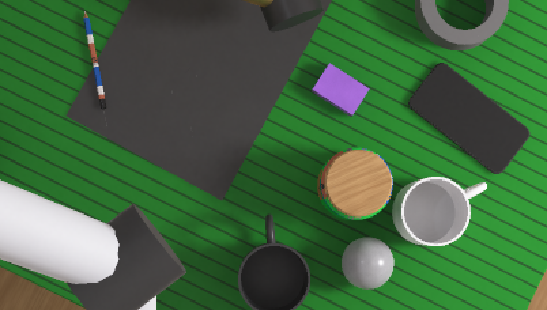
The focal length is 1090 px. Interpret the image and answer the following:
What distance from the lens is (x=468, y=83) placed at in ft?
4.689

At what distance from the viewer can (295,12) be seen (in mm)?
1307

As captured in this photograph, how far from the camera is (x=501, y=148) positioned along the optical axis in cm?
142.5

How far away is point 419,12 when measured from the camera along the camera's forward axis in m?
1.412

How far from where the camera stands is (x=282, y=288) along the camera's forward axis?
4.624 ft

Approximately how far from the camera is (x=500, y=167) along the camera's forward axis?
4.668ft

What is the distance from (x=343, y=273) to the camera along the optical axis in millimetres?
1417

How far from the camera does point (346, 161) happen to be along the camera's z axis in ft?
4.366
